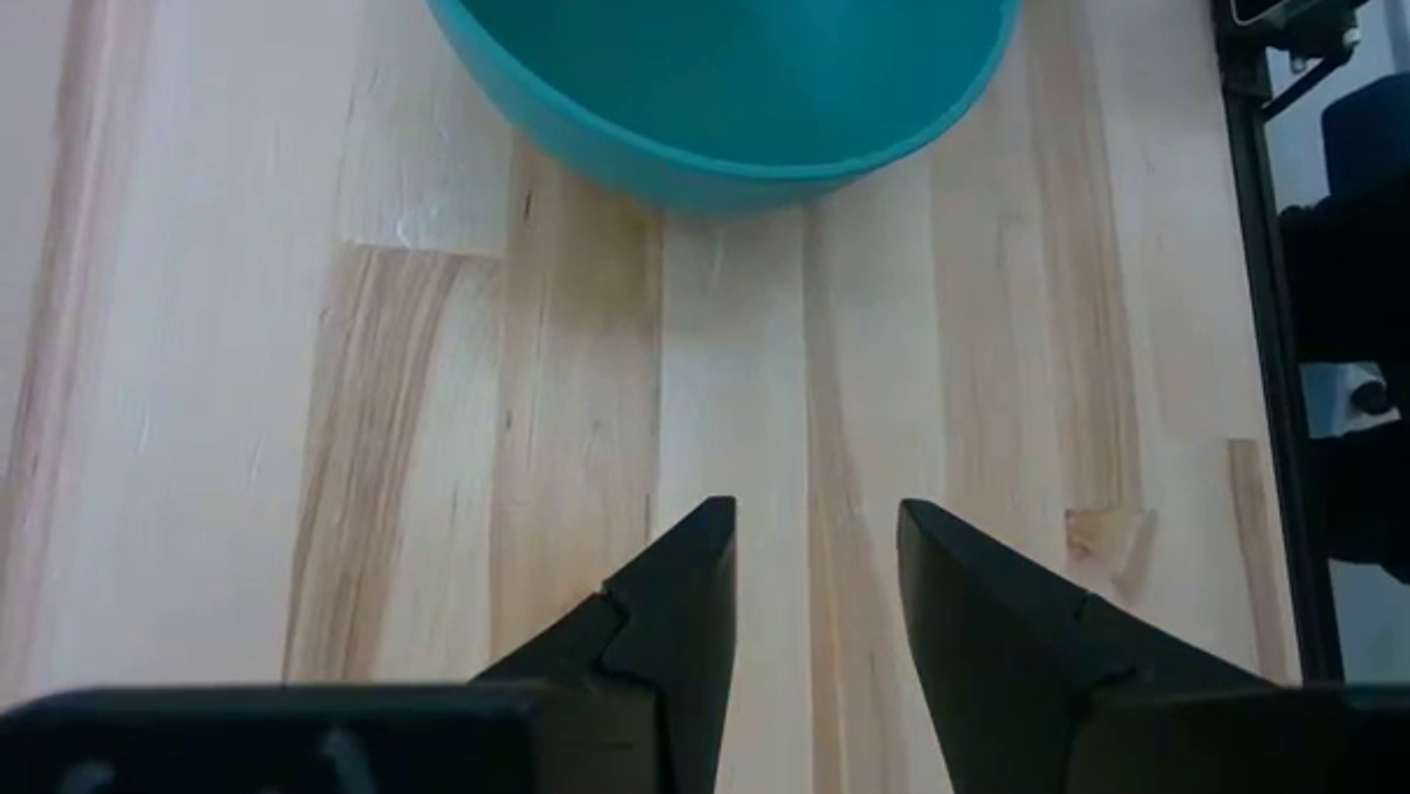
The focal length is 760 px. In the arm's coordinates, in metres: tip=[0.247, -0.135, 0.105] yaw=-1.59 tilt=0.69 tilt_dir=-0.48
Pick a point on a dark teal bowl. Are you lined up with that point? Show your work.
Dark teal bowl: at (724, 78)
Where the gripper would land if lowered straight down: (658, 562)
Gap right in the image ≈ 0.012 m
Gap up in the image ≈ 0.144 m
Image right, in the arm's axes = (cos(yaw), sin(yaw)) = (cos(-1.59), sin(-1.59)) = (-0.019, -1.000)
Image up, in the arm's axes = (-sin(yaw), cos(yaw)) = (1.000, -0.019)
Move = gap right × image right + gap up × image up = 0.012 × (-0.019, -1.000) + 0.144 × (1.000, -0.019) = (0.144, -0.015) m
New position = tip + move = (0.247, -0.135) + (0.144, -0.015) = (0.391, -0.150) m
Length of the move = √(0.144² + (-0.015)²) = 0.145 m
Lined up (within 0.02 m)? 0.145 ≥ 0.02, so no
